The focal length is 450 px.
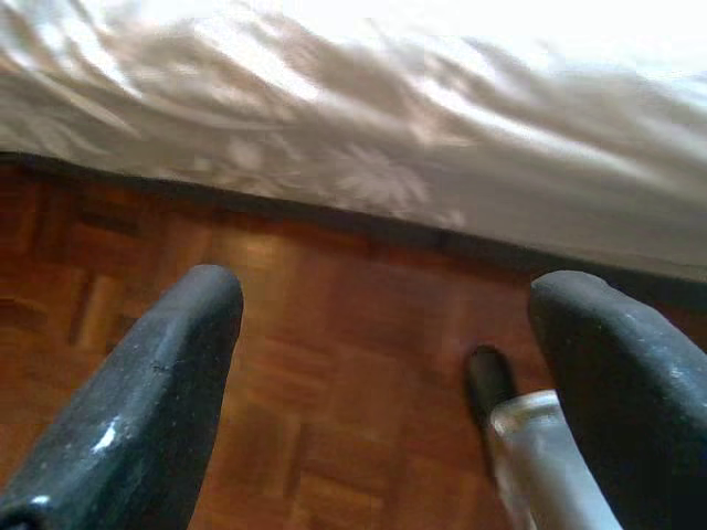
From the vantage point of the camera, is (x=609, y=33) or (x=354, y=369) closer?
(x=609, y=33)

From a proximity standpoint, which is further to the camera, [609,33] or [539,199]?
[539,199]

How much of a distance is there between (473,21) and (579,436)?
0.283 meters

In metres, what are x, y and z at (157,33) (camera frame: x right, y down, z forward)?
(-0.148, -0.171, 0.327)

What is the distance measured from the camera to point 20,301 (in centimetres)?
86.6

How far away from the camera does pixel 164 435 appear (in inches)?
2.39

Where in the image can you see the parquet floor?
(333,332)

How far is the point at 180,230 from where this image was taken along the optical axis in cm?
83.4

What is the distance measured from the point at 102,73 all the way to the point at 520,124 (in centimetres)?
31.9

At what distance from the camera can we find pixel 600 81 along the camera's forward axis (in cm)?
27.5

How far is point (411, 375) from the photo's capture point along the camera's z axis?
2.313 feet

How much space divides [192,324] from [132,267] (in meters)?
0.871

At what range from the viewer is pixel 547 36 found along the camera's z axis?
281mm

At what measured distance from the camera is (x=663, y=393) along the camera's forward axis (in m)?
0.061

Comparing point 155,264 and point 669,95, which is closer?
point 669,95

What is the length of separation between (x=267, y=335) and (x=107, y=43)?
1.663 ft

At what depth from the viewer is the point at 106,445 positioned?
5.4 centimetres

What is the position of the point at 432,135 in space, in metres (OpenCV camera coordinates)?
(0.053, -0.090, 0.312)
